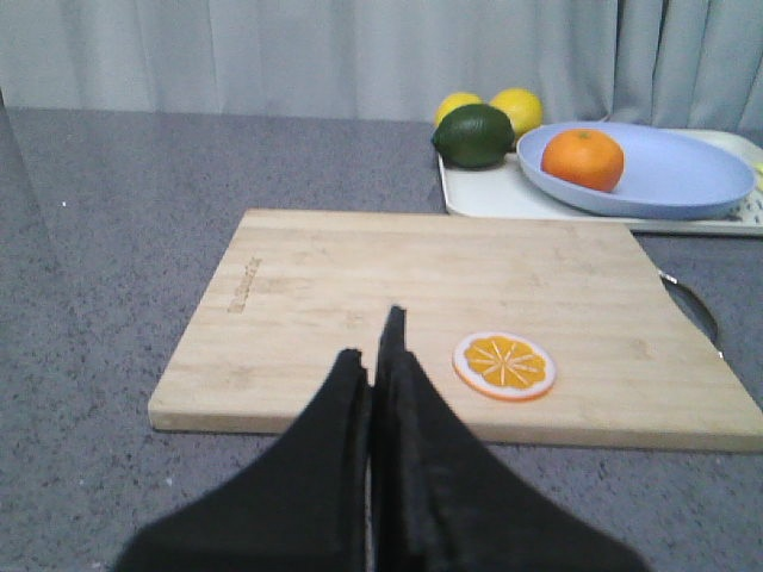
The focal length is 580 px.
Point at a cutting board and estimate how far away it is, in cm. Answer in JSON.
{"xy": [305, 285], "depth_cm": 41.4}
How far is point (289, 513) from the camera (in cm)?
6.1
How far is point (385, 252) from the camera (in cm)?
45.8
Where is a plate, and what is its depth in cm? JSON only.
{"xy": [680, 178], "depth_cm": 63.4}
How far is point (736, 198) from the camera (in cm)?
52.5
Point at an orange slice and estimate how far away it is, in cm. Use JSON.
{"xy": [502, 364], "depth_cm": 33.9}
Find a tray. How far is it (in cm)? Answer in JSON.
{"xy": [494, 193], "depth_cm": 59.9}
